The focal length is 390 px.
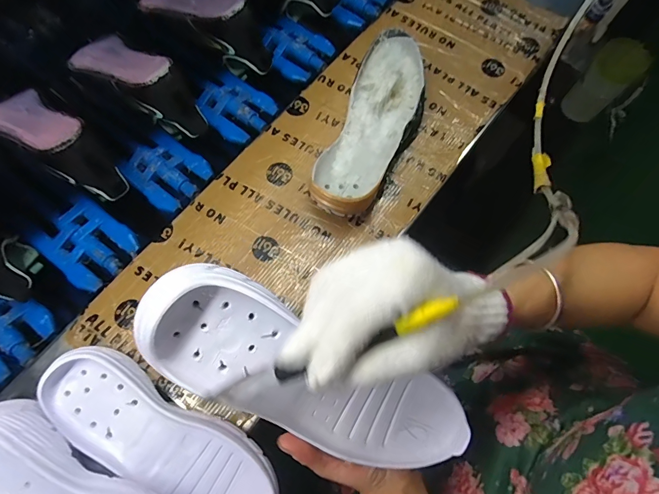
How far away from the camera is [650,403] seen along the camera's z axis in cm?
23.6

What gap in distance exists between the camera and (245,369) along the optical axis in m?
0.282

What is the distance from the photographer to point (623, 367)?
0.463 meters

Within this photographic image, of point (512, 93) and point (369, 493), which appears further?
point (512, 93)

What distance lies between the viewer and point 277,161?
1.658 feet

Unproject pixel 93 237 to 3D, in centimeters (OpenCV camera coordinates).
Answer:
(-30.9, -1.3, 50.5)

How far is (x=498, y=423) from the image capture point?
15.19 inches

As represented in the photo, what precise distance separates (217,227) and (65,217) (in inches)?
8.47

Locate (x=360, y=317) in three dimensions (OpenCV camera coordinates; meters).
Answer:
(0.017, 0.039, 0.211)

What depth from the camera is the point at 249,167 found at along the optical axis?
501mm

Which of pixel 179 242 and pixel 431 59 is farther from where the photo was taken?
pixel 431 59

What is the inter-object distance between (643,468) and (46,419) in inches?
18.51

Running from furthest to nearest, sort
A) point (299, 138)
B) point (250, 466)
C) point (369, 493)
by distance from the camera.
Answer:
point (299, 138)
point (250, 466)
point (369, 493)

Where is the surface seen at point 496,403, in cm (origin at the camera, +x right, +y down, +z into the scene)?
(17.9, 16.8, 41.5)

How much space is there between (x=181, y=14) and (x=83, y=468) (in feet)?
1.846

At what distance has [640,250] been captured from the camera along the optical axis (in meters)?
0.342

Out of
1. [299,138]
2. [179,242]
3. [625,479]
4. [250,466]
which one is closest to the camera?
[625,479]

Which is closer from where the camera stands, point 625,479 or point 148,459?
point 625,479

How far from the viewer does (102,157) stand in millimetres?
465

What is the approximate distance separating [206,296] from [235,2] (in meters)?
0.435

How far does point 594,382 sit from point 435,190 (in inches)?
10.82

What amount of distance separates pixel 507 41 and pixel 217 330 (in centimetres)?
58.4

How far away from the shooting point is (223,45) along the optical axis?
0.544m
